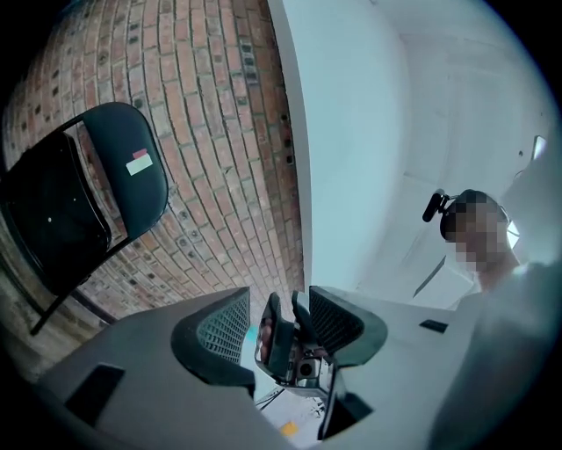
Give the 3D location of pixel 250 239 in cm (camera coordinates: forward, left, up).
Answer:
(65.2, 14.5, -8.4)

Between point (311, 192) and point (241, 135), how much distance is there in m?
0.35

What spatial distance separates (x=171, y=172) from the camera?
356mm

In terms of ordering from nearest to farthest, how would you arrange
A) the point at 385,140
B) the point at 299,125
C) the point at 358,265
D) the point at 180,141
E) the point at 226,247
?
1. the point at 180,141
2. the point at 299,125
3. the point at 226,247
4. the point at 385,140
5. the point at 358,265

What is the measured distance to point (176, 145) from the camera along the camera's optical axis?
32.9 cm

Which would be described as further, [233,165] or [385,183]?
[385,183]

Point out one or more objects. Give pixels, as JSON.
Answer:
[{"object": "chair", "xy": [82, 198]}]

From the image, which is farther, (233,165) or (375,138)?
(375,138)

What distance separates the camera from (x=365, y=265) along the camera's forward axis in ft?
6.11

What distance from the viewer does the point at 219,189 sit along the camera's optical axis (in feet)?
1.55

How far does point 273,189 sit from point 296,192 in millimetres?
139

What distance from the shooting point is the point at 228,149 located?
0.43 m

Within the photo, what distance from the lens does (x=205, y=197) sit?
1.492 feet

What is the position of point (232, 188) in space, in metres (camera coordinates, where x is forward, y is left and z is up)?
(0.498, 0.187, 0.136)

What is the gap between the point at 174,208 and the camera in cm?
40.6

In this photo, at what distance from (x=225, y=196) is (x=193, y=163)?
6.68 inches

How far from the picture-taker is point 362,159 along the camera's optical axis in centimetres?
63.1

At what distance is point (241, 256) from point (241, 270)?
103 mm
